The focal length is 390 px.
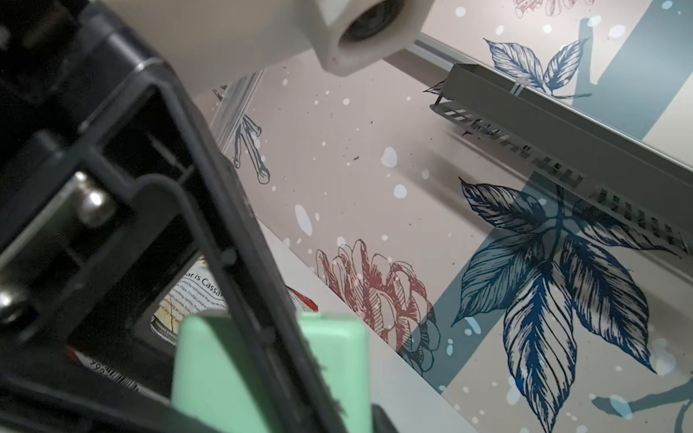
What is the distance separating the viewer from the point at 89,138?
0.182 ft

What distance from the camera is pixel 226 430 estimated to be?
0.237 feet

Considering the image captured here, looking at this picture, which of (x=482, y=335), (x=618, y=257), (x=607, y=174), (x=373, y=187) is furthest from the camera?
(x=373, y=187)

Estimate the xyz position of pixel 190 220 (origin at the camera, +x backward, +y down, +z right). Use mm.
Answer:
(-62, 1, -26)

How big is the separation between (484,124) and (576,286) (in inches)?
10.85

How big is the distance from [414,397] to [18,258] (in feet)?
2.032

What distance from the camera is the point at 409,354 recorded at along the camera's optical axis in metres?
0.722

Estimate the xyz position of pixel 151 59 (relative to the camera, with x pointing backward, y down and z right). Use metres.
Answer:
(-0.060, -0.025, -0.033)

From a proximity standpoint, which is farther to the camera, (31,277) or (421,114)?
(421,114)

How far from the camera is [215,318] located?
78 millimetres

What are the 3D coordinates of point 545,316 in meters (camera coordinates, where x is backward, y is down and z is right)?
(-0.657, 0.138, 0.286)

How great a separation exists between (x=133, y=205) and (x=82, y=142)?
0.012 m

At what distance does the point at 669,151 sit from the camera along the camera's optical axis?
23.86 inches

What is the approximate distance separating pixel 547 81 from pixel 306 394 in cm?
69.2

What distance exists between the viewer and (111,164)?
0.187 feet

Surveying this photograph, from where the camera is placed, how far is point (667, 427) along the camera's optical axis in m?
0.608

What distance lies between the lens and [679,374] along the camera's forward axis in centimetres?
60.4

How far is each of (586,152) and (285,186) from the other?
0.509 m

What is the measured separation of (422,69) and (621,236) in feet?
1.217

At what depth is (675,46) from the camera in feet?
1.979

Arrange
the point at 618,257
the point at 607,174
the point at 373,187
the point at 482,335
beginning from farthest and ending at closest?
1. the point at 373,187
2. the point at 482,335
3. the point at 618,257
4. the point at 607,174

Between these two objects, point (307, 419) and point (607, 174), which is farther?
point (607, 174)

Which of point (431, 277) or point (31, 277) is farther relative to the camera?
point (431, 277)
